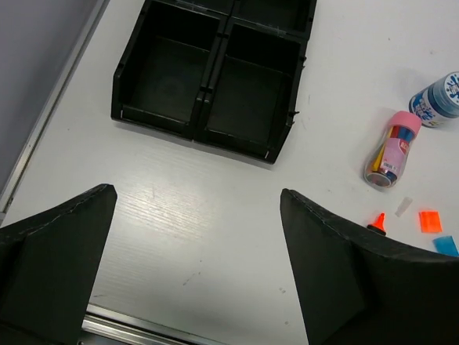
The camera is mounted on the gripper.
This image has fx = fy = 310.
1. How far in front of the tool tip does the metal rail at [20, 172] sit along the gripper's pointing direction, ignoring sideways offset, in inches? Reply in plain English.
About 7.0 inches, forward only.
2. Horizontal alignment with the metal rail at [20, 172] requires moving which way, left or right? Reply in plain English.
That's left.
